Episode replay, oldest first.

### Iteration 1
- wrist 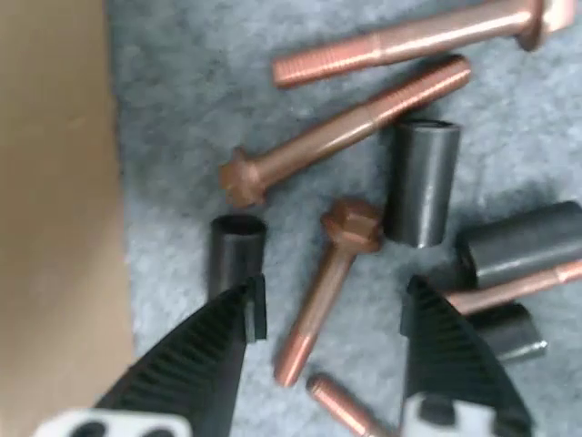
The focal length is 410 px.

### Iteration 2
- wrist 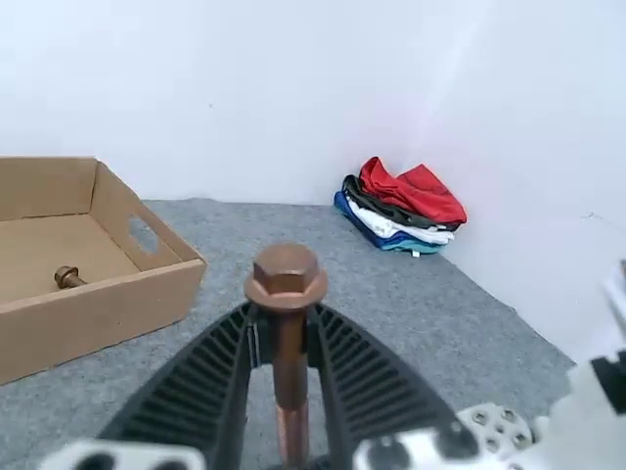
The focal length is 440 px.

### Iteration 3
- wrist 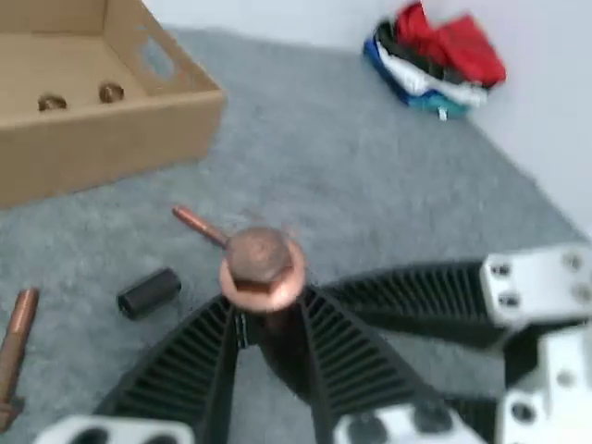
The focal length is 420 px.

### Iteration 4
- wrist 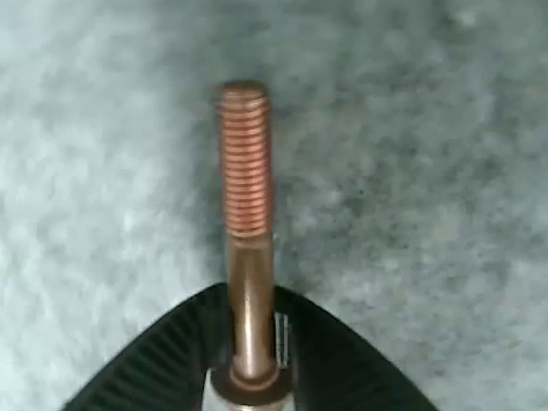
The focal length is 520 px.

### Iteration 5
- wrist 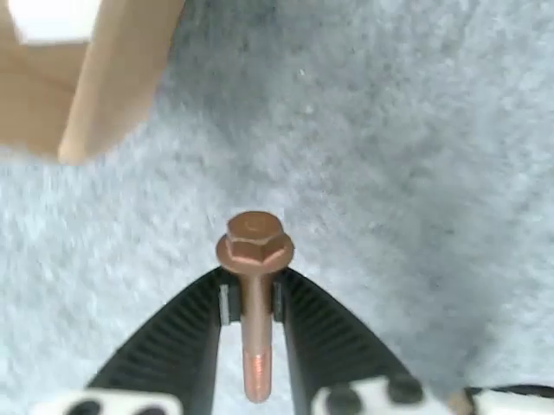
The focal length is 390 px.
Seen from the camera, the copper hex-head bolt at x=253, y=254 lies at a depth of 11.0 centimeters.
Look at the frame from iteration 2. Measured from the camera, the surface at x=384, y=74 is 70.4 centimeters away.
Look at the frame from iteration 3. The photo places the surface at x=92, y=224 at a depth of 28.0 centimeters.
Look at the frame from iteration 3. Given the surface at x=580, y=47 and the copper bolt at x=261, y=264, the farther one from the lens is the surface at x=580, y=47.
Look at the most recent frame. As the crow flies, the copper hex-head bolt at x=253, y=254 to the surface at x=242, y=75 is 8.7 centimeters.
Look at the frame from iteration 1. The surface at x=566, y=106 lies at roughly 12.0 centimeters from the camera.
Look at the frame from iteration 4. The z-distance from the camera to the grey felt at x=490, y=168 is 11.1 centimeters.
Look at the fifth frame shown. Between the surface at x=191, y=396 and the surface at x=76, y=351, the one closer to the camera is the surface at x=191, y=396.
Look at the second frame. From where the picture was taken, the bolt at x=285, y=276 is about 10.7 centimeters away.
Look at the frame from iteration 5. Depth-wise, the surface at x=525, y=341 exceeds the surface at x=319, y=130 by 5.3 centimeters.
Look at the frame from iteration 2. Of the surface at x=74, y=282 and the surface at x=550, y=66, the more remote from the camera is the surface at x=550, y=66.
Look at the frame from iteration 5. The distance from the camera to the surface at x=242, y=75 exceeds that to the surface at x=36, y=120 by 3.6 centimeters.
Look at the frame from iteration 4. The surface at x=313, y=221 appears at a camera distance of 11.9 centimeters.
